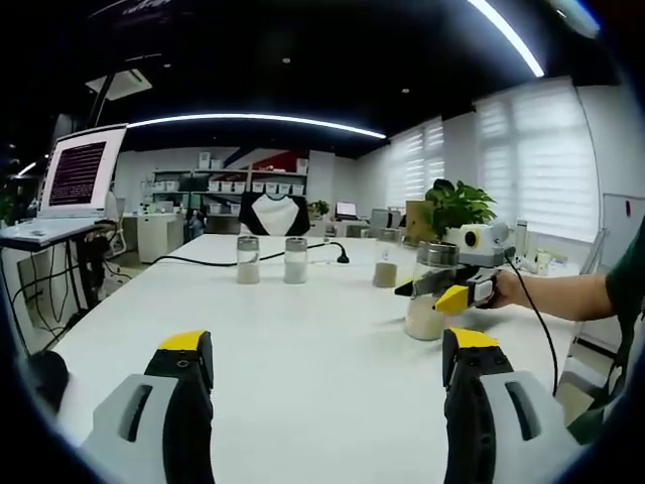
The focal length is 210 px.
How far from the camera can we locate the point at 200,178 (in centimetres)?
307.7

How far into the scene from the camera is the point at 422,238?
38.50 inches

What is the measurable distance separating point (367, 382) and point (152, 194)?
5854 millimetres

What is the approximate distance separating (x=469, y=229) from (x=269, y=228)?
3.775ft

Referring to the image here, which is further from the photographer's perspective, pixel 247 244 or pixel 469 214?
pixel 469 214

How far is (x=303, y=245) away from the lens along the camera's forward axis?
0.416 meters

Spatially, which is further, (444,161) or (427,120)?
(427,120)

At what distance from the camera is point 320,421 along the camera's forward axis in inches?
4.42

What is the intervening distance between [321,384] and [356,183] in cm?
550.7

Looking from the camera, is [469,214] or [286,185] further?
[286,185]

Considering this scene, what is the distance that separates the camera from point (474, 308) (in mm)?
311

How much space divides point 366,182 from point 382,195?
0.856 m

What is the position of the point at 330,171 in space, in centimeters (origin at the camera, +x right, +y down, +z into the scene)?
(2.2, -169.5, 512.9)

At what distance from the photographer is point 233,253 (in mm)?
630

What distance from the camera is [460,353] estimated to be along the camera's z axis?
7.1cm

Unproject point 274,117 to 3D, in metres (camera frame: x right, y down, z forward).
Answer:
(-0.933, -2.088, 3.113)

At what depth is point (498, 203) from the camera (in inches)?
74.30

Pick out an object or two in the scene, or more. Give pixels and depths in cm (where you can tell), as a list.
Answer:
- black cable (224, 264)
- potted plant (458, 207): 81.8 cm
- taller bottle (386, 260): 41.8 cm
- seasoning bottle (431, 289): 22.4 cm
